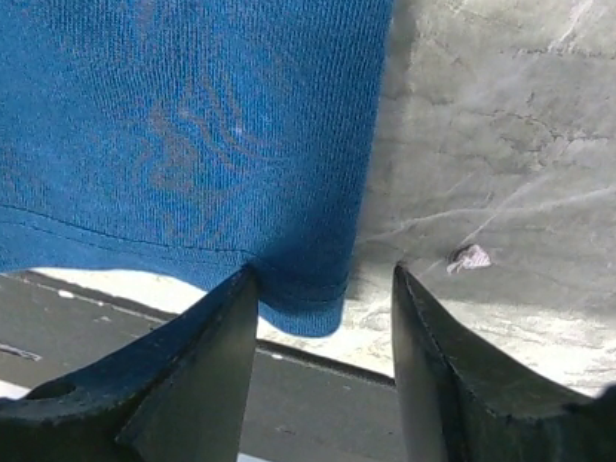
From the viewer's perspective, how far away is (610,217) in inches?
4.37

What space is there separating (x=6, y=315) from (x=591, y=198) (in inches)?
8.74

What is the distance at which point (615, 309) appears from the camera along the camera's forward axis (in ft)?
0.434

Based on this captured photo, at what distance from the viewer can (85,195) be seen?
0.460 feet

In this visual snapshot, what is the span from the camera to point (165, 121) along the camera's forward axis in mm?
118

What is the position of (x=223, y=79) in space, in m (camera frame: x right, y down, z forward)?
(-0.015, -0.028, 0.107)

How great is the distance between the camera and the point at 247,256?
0.470 ft

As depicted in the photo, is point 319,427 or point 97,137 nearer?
point 97,137

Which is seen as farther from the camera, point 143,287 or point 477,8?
point 143,287

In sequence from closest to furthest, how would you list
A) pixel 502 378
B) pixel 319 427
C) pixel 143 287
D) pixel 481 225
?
pixel 502 378
pixel 481 225
pixel 143 287
pixel 319 427

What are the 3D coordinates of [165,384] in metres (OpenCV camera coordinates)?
(-0.019, 0.021, 0.081)

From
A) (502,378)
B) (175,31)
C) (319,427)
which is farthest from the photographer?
(319,427)

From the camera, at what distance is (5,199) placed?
0.477 ft

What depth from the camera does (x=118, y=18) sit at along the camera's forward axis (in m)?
0.102

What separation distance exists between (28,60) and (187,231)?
0.163ft

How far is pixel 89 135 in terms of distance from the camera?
125 millimetres

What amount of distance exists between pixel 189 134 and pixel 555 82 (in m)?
0.070

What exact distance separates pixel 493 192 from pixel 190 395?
6.9 cm

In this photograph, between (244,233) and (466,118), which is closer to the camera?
(466,118)

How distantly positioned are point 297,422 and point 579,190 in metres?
0.167

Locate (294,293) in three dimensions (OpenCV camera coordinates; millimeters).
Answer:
(-3, 16, 148)

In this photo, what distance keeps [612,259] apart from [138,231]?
4.28 inches

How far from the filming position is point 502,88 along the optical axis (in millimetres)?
96
